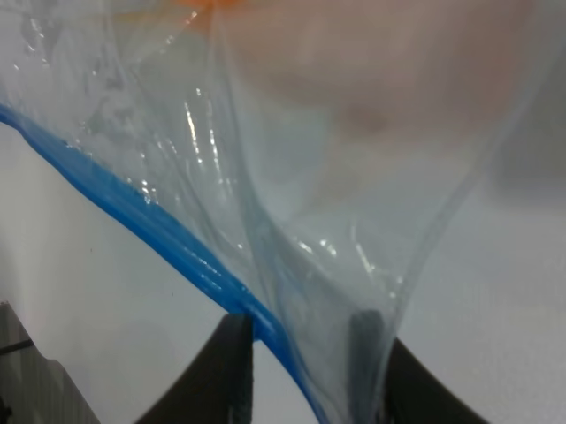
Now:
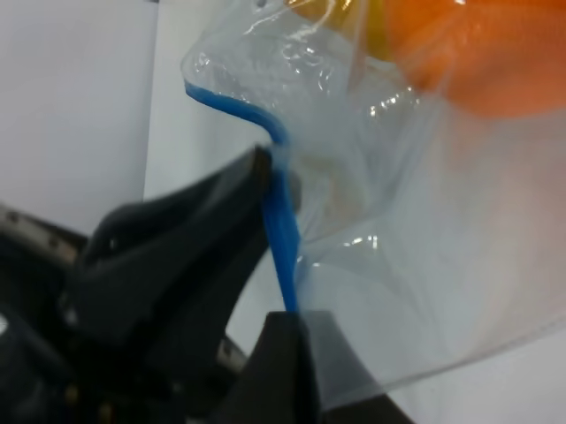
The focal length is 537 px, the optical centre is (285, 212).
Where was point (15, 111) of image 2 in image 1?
out of view
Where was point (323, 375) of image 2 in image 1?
on the gripper
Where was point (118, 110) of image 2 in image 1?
out of view
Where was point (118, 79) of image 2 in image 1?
out of view
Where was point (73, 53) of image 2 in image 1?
out of view
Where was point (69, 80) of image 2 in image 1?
out of view
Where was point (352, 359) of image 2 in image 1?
on the gripper
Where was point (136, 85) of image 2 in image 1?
out of view
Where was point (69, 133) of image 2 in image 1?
out of view
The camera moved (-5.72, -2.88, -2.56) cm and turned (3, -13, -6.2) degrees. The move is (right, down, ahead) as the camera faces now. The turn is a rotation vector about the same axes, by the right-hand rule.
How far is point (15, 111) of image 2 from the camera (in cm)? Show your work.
In image 1: out of view, so can't triangulate
Estimated depth ≈ 65.3 cm
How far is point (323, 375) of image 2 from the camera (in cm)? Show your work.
In image 1: it moves with the camera, so can't triangulate
Estimated depth ≈ 9.0 cm
